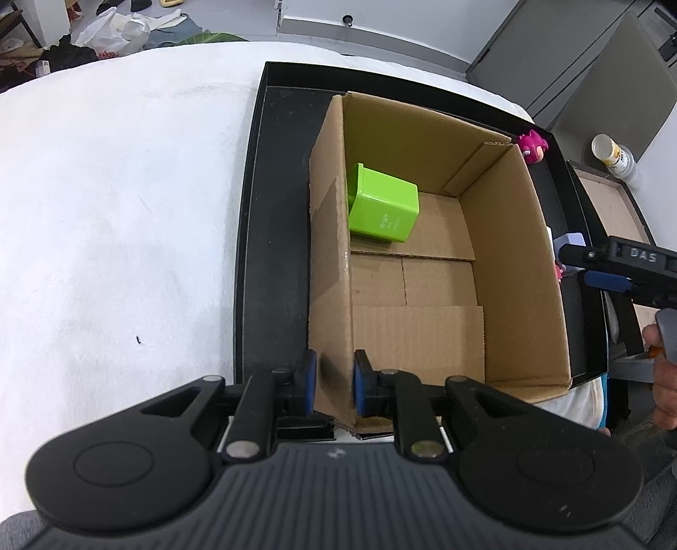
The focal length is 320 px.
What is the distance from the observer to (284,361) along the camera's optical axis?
0.22m

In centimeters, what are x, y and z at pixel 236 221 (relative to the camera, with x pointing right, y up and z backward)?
(-7.9, 4.7, -23.9)

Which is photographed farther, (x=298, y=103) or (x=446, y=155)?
(x=298, y=103)

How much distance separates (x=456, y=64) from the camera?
1.20 metres

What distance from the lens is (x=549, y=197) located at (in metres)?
0.36

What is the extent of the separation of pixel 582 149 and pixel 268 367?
0.77 metres

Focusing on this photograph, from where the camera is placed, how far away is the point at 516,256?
0.697 ft

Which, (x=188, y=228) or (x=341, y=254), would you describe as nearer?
(x=341, y=254)

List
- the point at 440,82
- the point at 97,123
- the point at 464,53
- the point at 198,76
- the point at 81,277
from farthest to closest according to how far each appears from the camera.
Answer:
the point at 464,53 > the point at 440,82 > the point at 198,76 > the point at 97,123 > the point at 81,277

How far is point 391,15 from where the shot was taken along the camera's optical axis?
96.1 cm

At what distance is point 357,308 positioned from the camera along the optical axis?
232mm

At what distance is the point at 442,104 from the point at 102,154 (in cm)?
39.4

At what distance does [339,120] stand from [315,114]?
15.6 centimetres

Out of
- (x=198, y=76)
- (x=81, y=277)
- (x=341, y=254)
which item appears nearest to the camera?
(x=341, y=254)

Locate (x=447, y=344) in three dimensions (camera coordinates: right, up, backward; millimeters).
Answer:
(89, -51, -238)

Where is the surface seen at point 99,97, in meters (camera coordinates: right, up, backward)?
(-0.276, 0.213, -0.239)

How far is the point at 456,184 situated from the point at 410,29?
129.8 centimetres

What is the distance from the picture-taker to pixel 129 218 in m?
0.22

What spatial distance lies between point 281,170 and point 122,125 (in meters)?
0.18

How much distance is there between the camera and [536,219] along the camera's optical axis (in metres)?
0.19

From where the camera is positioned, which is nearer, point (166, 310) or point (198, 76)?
point (166, 310)

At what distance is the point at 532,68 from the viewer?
0.85 meters

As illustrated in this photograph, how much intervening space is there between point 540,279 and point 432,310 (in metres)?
0.09
